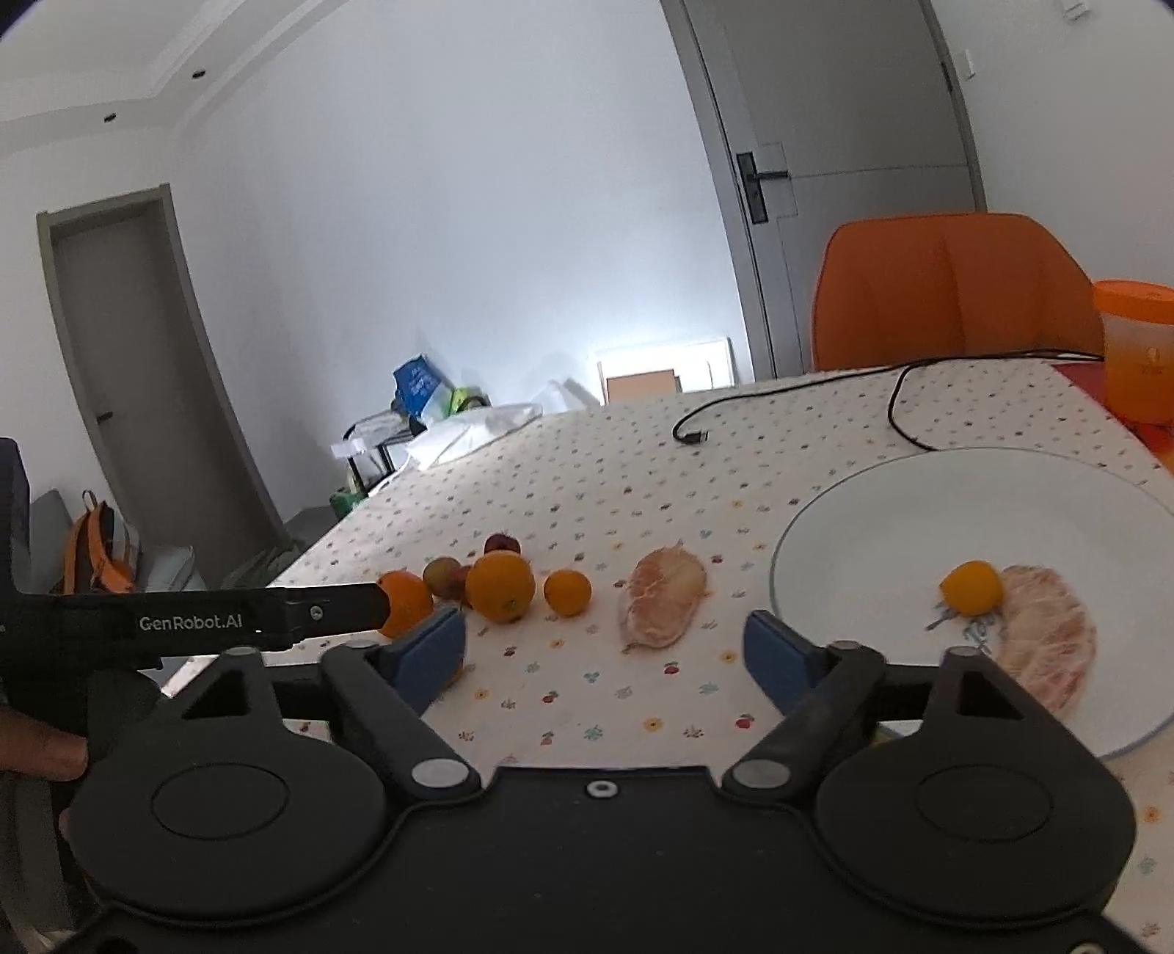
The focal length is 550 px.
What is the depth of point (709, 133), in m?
1.421
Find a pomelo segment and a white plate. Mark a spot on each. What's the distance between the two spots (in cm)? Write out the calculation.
Pomelo segment: at (661, 599), depth ≈ 26.0 cm
White plate: at (881, 514), depth ≈ 25.2 cm
Gap across the image ≈ 11.9 cm
Depth gap = 26.0 − 25.2 = 0.8 cm
Total distance = √(gap across the image² + depth gap²) = √(11.9² + 0.8²) = 11.9 cm
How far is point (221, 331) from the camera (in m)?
2.246
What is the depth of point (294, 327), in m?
2.143
